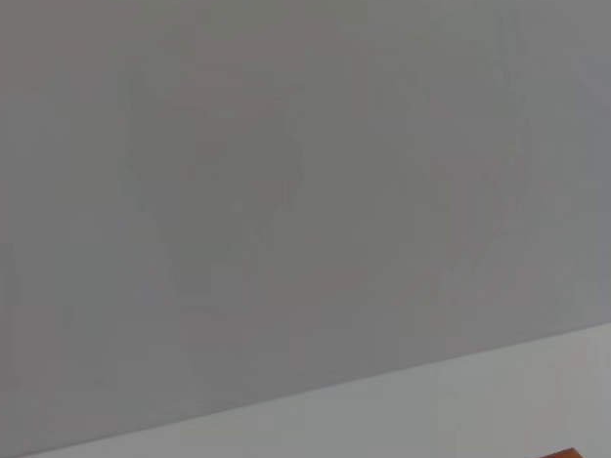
Operator: In this picture, how far from the camera is pixel (213, 166)? Tell me briefly.
Robot: The range from the camera to pixel (213, 166) is 467 millimeters.
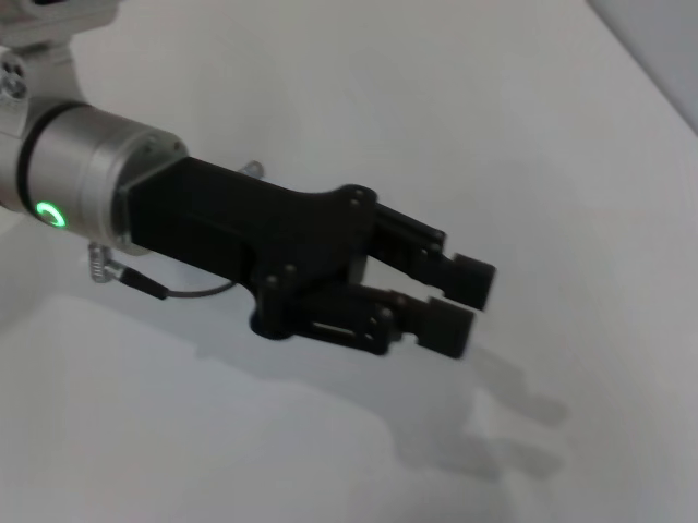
Operator: In this picture, how far from the camera is pixel (17, 421)? Tell me briefly.
Robot: The range from the camera to pixel (17, 421) is 385 millimeters.
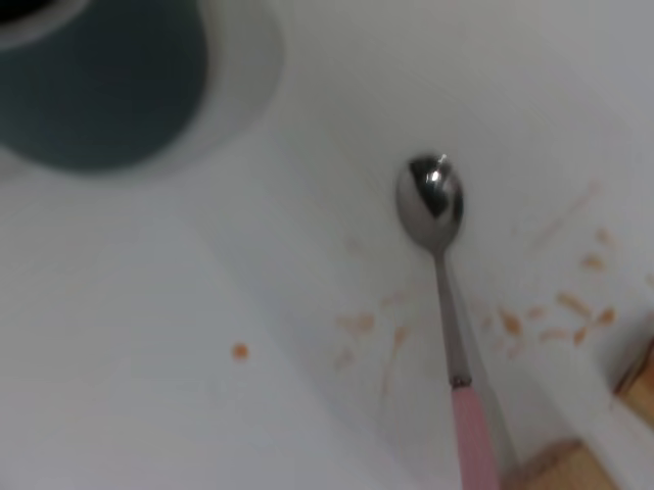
Operator: In this picture, how far from the camera is pixel (507, 62)? Tell me briefly.
Robot: The range from the camera to pixel (507, 62) is 261 millimeters.
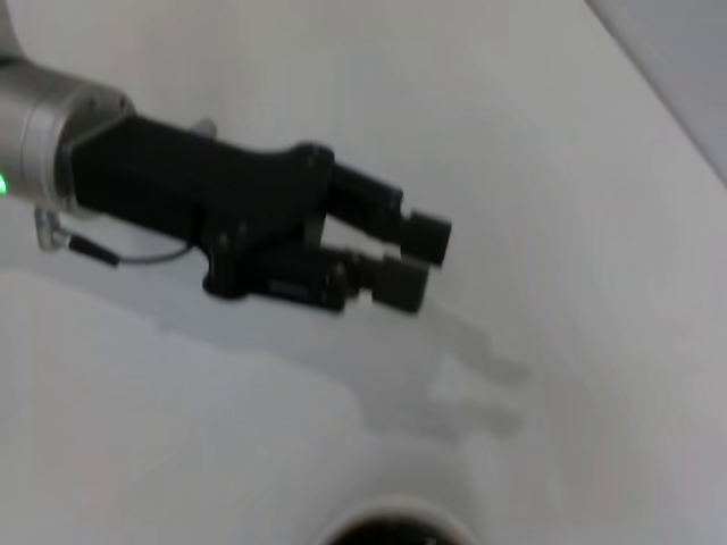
Operator: In this picture, how far from the camera is pixel (272, 214)? Tell me briefly.
Robot: The range from the camera to pixel (272, 214) is 253 millimeters.
